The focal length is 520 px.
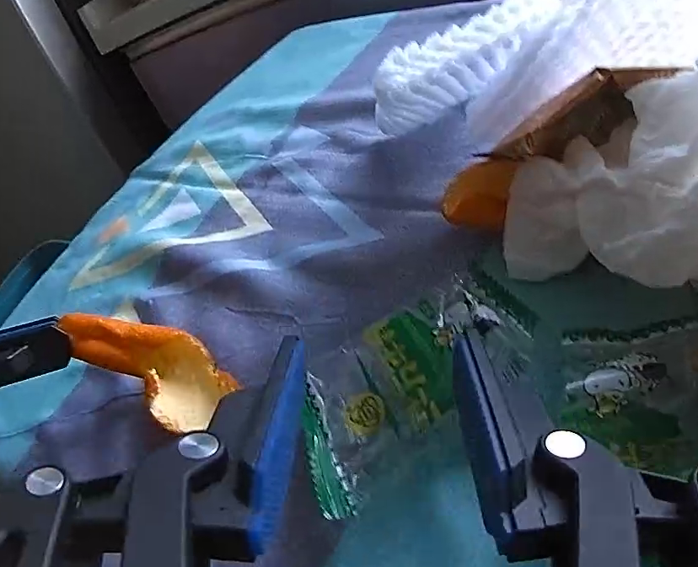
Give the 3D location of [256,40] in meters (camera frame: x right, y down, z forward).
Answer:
(-0.127, -0.320, 0.629)

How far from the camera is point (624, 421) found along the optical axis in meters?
0.127

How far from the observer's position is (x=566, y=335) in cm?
15.5

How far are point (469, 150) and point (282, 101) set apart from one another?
175 millimetres

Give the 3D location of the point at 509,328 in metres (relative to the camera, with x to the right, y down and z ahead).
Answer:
(0.053, 0.016, 0.166)

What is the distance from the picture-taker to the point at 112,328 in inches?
7.59

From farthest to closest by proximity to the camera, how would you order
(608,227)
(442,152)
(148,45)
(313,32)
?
(148,45), (313,32), (442,152), (608,227)

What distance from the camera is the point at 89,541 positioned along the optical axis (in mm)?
70

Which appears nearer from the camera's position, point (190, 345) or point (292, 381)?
point (292, 381)

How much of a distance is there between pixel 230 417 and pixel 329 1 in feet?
1.964

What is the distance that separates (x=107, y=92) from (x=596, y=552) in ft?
2.772

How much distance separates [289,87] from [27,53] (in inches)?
20.34

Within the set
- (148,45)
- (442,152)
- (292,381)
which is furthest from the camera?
(148,45)

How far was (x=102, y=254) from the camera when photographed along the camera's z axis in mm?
310

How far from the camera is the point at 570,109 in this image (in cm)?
15.1

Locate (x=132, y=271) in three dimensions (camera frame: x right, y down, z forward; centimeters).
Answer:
(-12.6, -0.4, 28.3)

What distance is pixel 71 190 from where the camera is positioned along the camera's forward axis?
0.802 m

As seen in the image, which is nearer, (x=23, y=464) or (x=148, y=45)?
(x=23, y=464)

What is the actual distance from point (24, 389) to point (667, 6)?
349 millimetres

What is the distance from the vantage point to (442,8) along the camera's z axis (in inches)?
14.64

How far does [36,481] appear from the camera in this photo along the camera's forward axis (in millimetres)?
69

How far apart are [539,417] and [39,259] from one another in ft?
1.873

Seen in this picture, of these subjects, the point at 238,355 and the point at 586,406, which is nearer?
the point at 586,406
